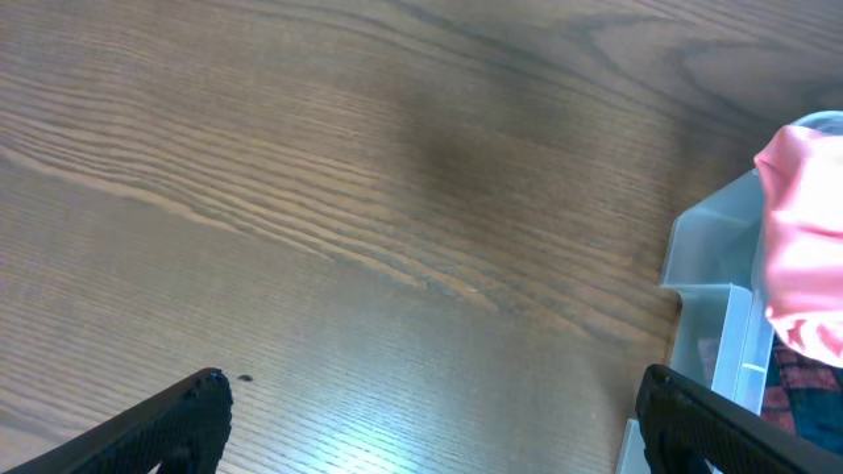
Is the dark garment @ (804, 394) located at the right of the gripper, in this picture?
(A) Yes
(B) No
(A) Yes
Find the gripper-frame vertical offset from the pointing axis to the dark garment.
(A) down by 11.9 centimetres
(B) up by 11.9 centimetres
(A) down by 11.9 centimetres
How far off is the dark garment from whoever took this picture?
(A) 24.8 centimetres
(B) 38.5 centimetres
(A) 24.8 centimetres
